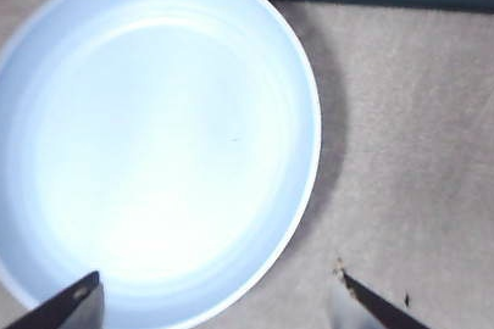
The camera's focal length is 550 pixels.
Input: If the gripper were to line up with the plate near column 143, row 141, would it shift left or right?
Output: left
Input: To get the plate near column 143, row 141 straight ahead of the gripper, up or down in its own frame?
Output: down
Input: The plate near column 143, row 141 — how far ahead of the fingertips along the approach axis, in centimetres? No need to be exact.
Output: 18
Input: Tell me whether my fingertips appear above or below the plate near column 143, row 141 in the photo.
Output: below
